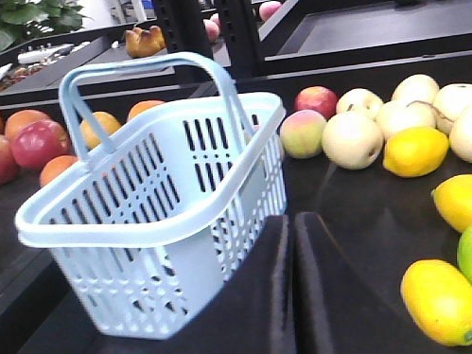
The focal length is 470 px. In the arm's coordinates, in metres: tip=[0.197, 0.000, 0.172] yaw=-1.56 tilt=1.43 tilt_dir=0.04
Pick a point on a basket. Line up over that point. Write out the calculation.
Basket: at (166, 232)
Going straight down, the gripper lands: below the image
Offset right in the image ≈ -0.114 m
Offset up in the image ≈ 0.184 m
Image right, in the arm's axes = (cos(yaw), sin(yaw)) = (cos(-1.56), sin(-1.56)) = (0.011, -1.000)
Image up, in the arm's axes = (-sin(yaw), cos(yaw)) = (1.000, 0.011)
Move = offset right * image right + offset up * image up = -0.114 * (0.011, -1.000) + 0.184 * (1.000, 0.011) = (0.183, 0.116) m
Target = tip + move = (0.197, 0.000) + (0.183, 0.116) = (0.380, 0.116) m
Length of the move = sqrt(0.183^2 + 0.116^2) = 0.217 m
Lined up before the move (within 0.02 m)? 0.217 >= 0.02, so no
